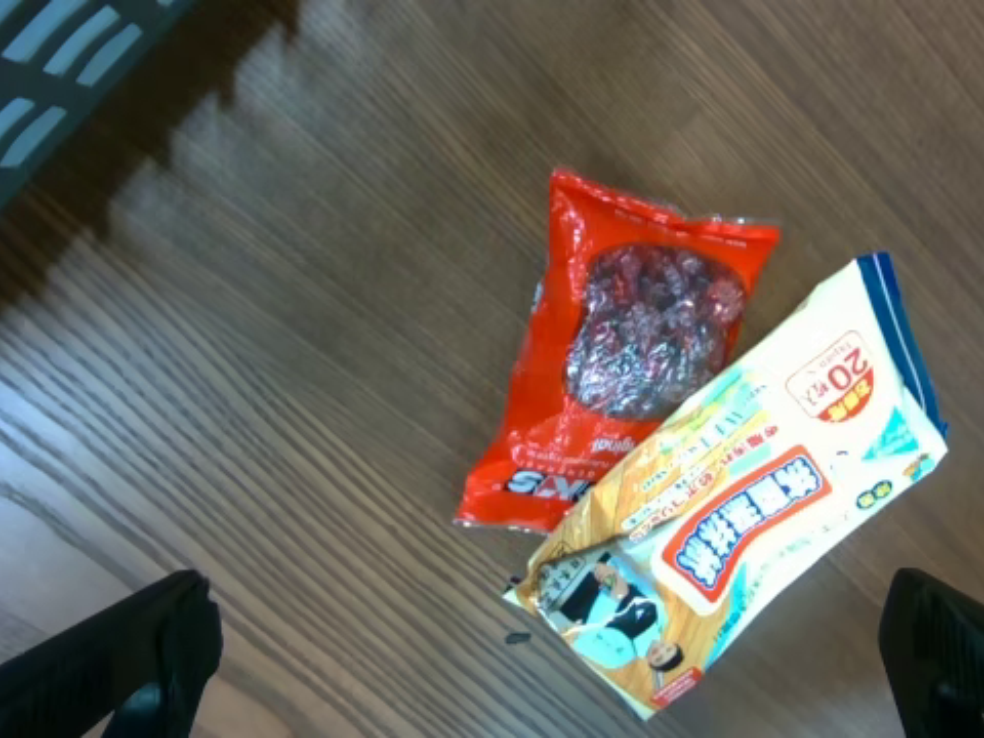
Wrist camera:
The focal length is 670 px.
Should you shift left or right to be lined up with the red candy bag @ (652, 273)? Tell me briefly. Right!
How far must you still advance to be level with the red candy bag @ (652, 273)? Tell me briefly. Looks like 0.195 meters.
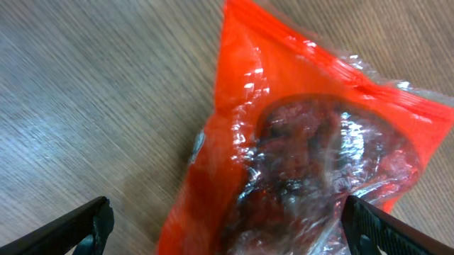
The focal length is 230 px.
Should you shift left or right to be lined up with the red candy bag @ (317, 135)? Tell me briefly. Right!
How far must you still advance to be level with the red candy bag @ (317, 135)? Tell me briefly. Looks like 0.022 meters.
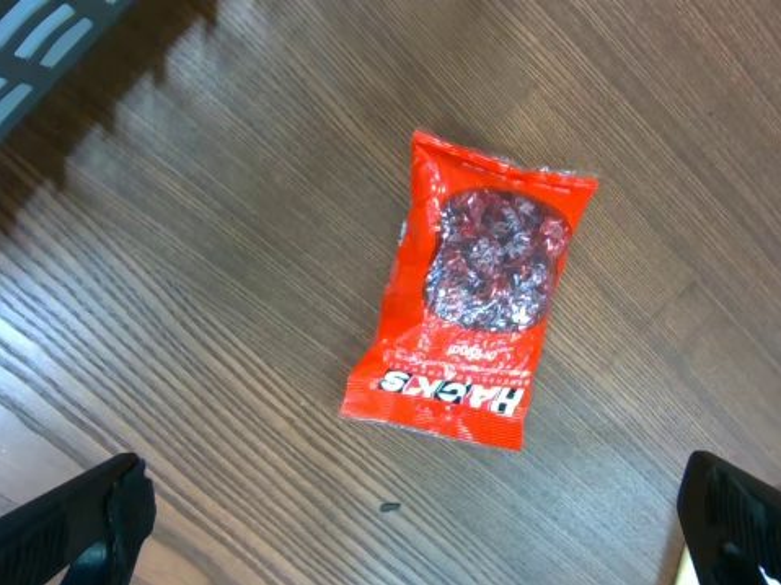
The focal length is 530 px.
Should you shift left or right to be lined up with the red candy bag @ (439, 382)? Tell me briefly. Right!
How far must you still advance to be level with the red candy bag @ (439, 382)? Tell me briefly. Looks like 0.177 meters.
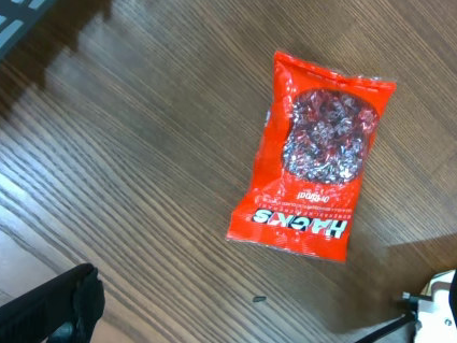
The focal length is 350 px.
Should you shift left or right to be lined up with the red candy bag @ (291, 216)? Tell me briefly. Right!
How far must you still advance to be level with the red candy bag @ (291, 216)? Tell me briefly. Looks like 0.176 meters.
